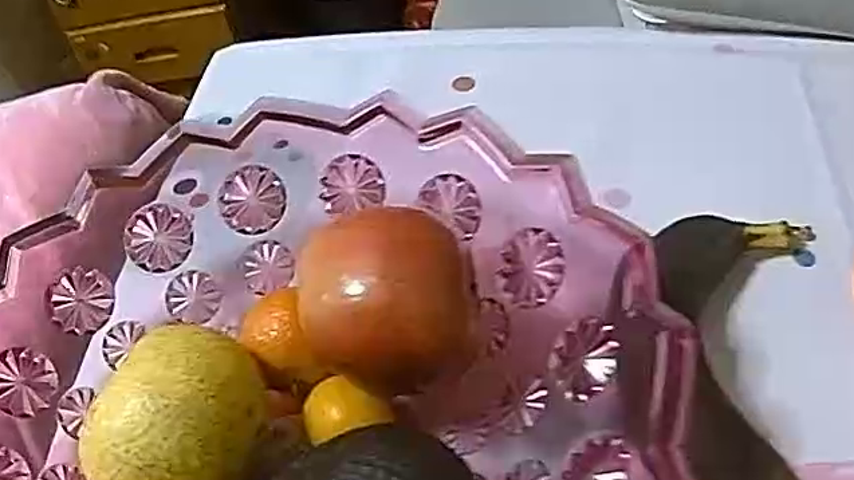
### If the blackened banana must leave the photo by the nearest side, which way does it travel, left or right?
Right.

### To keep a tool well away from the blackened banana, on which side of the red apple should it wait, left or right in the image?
Left.

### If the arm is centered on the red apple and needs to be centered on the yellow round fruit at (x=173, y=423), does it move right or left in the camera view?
Left.

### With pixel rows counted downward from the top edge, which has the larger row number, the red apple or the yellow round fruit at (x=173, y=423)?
The yellow round fruit.

